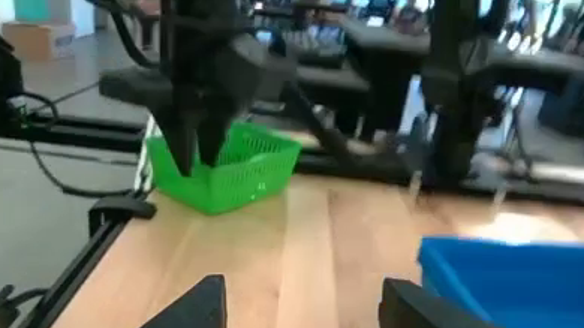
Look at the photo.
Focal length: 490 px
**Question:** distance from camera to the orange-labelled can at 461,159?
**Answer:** Not in the image.

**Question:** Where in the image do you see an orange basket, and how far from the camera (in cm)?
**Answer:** Not in the image.

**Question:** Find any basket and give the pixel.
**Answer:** 229,174

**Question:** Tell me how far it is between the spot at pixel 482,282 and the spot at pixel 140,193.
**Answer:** About 34.4 cm.

